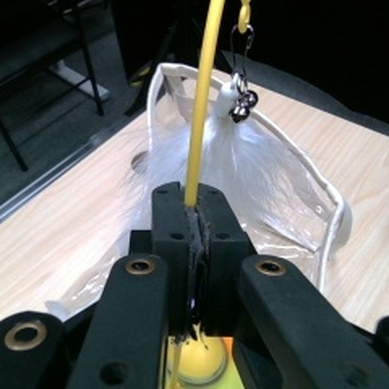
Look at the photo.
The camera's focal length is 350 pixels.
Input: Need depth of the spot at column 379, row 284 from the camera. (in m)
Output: Roughly 0.404 m.
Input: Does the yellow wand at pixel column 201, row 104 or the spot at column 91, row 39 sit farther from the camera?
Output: That would be the spot at column 91, row 39.
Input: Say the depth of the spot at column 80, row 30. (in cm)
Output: It's roughly 124.6 cm from the lens.
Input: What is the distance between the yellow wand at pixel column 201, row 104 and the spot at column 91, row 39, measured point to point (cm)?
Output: 217.3 cm
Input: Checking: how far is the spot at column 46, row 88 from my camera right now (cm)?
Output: It's 171.2 cm away.
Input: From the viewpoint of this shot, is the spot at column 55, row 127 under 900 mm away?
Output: No.
